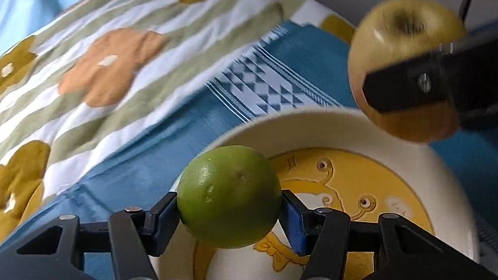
Left or right: which way does the cream bowl at pixel (453,193) travel to reach the blue patterned cloth at pixel (275,88) in this shot?
Left.

Which side is the round green citrus fruit at pixel (229,196) on compared to the apple in the image, right or left?
Left.

With respect to the round green citrus fruit at pixel (229,196), where is the blue patterned cloth at pixel (275,88) in depth from the camera: closer or farther?
Farther.

Judging by the image, which way, down or up, should the round green citrus fruit at pixel (229,196) go to reach the apple?
Up.

Where is the apple vertically in the frame compared to the cream bowl at pixel (453,193), up or down?
Up.

Is the round green citrus fruit at pixel (229,196) wider than 3 centimetres in width? (yes/no)
Yes.

Is the blue patterned cloth at pixel (275,88) supposed to come closer to the camera or go farther from the camera to get to the cream bowl at pixel (453,193)?
Closer.

